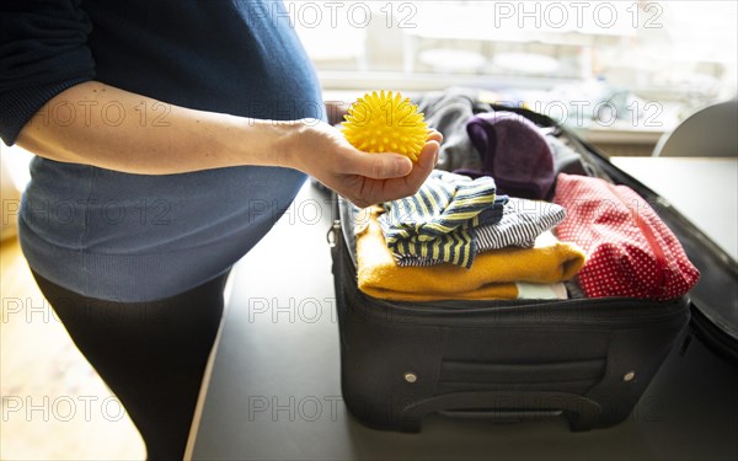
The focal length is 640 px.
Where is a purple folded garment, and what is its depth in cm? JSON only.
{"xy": [512, 154], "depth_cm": 88.7}
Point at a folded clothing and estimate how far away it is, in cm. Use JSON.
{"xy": [460, 278], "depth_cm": 69.5}
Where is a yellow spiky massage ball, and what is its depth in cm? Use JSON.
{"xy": [385, 124], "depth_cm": 60.8}
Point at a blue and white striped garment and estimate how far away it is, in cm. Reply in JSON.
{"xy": [503, 230], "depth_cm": 71.0}
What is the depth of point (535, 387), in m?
0.73
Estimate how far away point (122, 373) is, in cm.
79.2
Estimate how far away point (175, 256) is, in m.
0.71
